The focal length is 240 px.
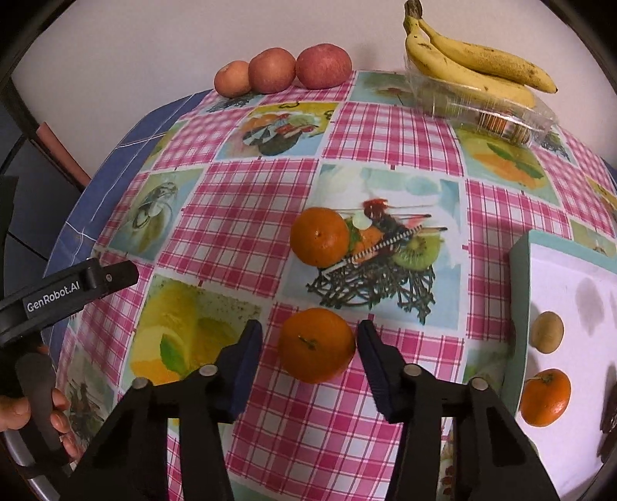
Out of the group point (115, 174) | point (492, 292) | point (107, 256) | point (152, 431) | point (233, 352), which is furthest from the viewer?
point (115, 174)

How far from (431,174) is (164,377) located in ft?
0.845

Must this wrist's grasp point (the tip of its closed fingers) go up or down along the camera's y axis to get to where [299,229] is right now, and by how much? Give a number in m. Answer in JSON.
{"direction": "up", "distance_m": 0.057}

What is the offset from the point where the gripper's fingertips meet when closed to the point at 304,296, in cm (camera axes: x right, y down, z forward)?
(-0.3, -1.7, 1.7)

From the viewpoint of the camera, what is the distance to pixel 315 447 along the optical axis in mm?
105

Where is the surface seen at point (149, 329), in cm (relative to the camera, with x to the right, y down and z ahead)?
(-13.0, 5.3, 15.8)

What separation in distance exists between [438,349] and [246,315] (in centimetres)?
12.1

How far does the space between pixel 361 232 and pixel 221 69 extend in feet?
1.192

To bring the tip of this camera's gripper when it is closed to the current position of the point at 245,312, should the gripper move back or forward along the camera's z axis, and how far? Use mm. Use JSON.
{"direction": "forward", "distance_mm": 20}

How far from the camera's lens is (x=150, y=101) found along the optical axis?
0.407 metres

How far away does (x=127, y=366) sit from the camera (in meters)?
0.147

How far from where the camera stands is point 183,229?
7.63 inches

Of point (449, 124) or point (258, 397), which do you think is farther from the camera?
point (449, 124)

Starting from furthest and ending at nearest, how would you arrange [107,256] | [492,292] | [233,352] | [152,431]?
[107,256], [492,292], [233,352], [152,431]

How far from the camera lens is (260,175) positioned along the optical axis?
0.197 meters

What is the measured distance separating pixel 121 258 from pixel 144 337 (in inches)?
4.18

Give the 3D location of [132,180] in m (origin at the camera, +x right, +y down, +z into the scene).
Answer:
(-0.265, -0.129, 0.270)

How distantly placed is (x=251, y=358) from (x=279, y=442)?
0.229 ft

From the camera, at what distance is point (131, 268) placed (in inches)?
5.46

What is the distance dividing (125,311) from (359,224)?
8.60 inches

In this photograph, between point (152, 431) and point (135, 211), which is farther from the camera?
point (135, 211)

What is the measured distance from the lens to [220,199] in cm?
19.8

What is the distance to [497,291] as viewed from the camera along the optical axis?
0.387 ft

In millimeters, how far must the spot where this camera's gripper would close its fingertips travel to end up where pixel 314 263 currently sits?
38

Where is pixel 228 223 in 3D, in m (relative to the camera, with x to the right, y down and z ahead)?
(-0.064, -0.034, 0.183)

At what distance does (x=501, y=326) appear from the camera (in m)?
0.108

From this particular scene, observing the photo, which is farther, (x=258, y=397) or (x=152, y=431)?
(x=258, y=397)
